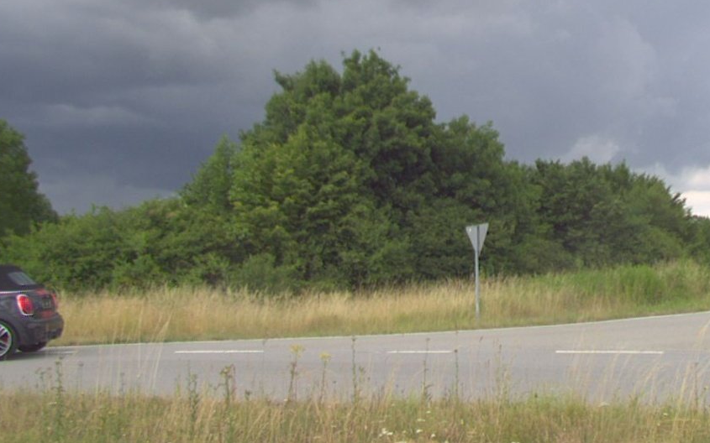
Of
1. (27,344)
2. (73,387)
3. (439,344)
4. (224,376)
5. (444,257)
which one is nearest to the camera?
(73,387)

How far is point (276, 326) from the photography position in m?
19.0

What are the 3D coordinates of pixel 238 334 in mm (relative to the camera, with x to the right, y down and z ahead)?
(-2440, 2361, 18440)

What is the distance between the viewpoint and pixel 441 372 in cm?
1052

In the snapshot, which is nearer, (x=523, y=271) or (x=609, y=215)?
(x=523, y=271)

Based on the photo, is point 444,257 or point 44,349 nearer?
point 44,349

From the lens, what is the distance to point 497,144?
3443 cm

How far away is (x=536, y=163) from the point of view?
135 ft

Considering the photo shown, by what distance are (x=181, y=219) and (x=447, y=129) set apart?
479 inches

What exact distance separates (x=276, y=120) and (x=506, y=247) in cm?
1139

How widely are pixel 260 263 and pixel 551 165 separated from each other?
18132 mm

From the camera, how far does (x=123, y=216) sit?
100ft

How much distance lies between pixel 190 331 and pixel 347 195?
14.3m

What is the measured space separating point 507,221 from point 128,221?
14.3 metres

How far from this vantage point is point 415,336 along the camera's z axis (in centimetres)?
1630

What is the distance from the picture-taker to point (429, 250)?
30.8 m

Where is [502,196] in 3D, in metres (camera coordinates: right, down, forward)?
(6.14, -1.02, 34.34)

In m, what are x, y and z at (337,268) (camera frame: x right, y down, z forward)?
(-0.60, 1.68, 31.04)

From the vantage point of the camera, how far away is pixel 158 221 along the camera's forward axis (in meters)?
30.5

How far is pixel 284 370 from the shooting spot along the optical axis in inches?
440

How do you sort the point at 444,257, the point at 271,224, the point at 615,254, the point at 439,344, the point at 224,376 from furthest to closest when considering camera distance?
the point at 615,254, the point at 444,257, the point at 271,224, the point at 439,344, the point at 224,376

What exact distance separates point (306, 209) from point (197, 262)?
478 centimetres

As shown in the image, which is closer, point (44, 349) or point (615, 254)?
point (44, 349)
